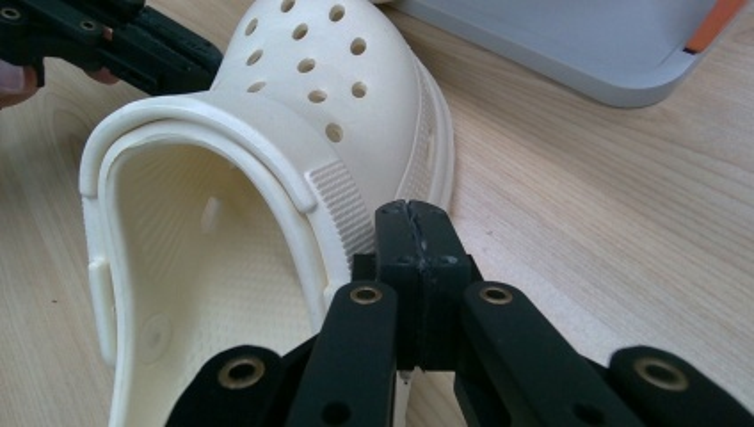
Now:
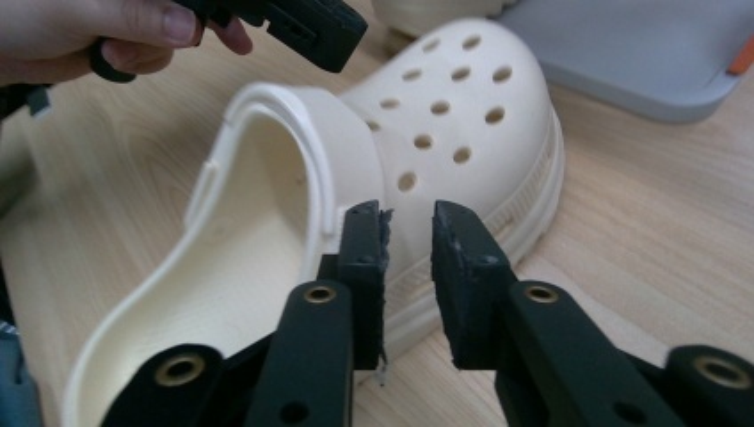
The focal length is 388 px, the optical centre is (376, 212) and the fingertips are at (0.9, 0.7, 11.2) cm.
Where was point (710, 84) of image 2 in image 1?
[665, 62]
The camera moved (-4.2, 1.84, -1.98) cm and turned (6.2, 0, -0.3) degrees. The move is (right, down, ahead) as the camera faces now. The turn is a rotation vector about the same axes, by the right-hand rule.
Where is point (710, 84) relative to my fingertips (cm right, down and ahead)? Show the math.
Same point in image 1: (665, 62)
Lens distortion: small
Corrected for the turn = (665, 62) rotated by (-6.2, 0, 0.3) degrees = (656, 110)
Disparity in x = 656 - 710 = -54 px
Pixels from centre = 656 - 376 = 280 px
Depth = (focal length · move right - pixels from centre · move ahead) / disparity = (388 · (-4.2) - 280 · (-1.98)) / (-54) = (-1629.6 - (-554.4)) / (-54) = -1075.2 / (-54) = 19.9 cm
Right of the camera ≈ 17.3 cm
Down from the camera ≈ -6.7 cm
From the fingertips = (right, down, depth) - fingertips = (17.3, -6.7, 19.9) - (0.9, 0.7, 11.2) = (16.4, -7.4, 8.7) cm
Would closing now pinch that exact spot? no
